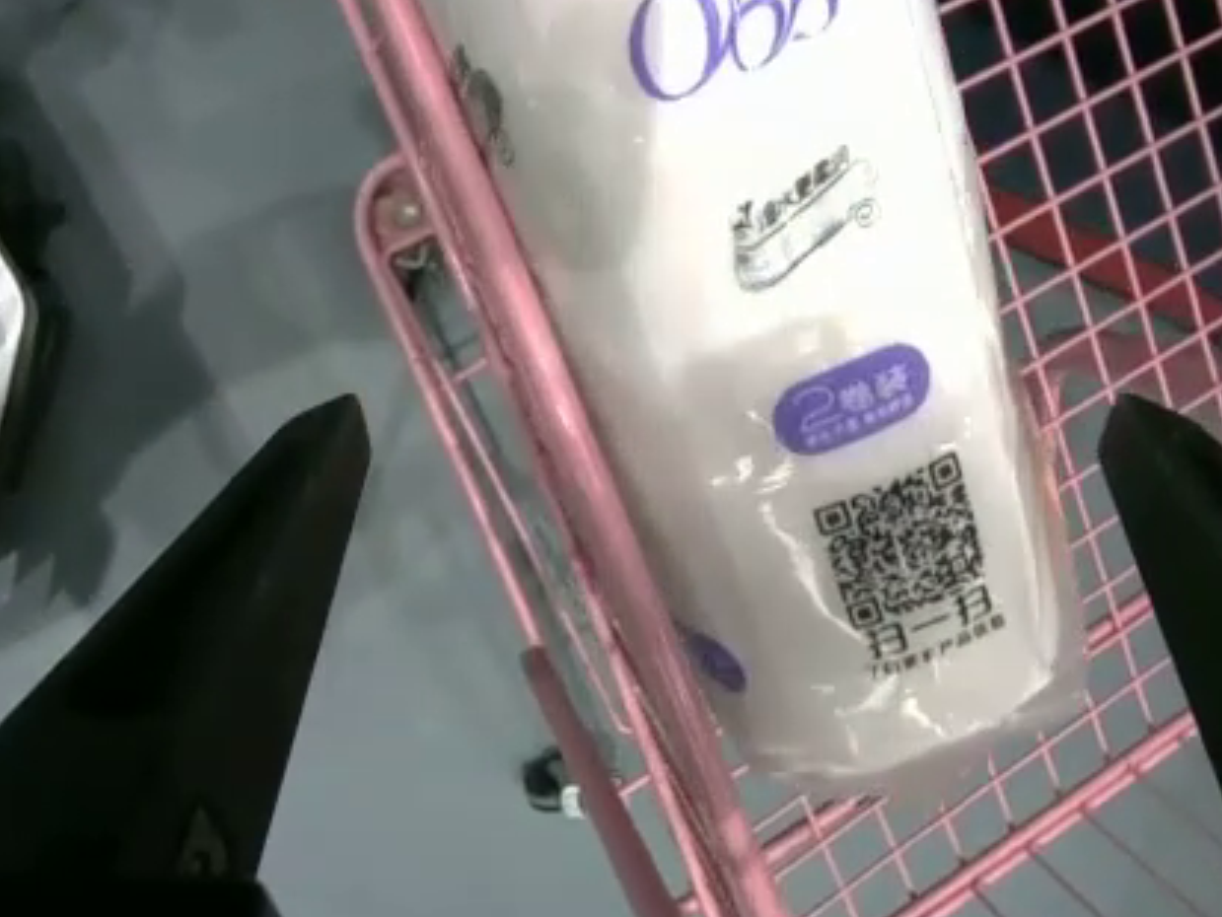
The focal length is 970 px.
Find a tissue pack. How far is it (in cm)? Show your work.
Pixel: (806, 317)
Endpoints: (584, 392), (983, 226)
Size in pixels = sqrt((983 - 584)^2 + (392 - 226)^2) = 432 px
Real size ≈ 6.7 cm
Depth = focal length * real size / size in pixels = 970 * 6.7 / 432 = 15.0 cm
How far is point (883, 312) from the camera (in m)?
0.148
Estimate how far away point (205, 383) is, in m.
0.845
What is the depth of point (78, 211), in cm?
80.7
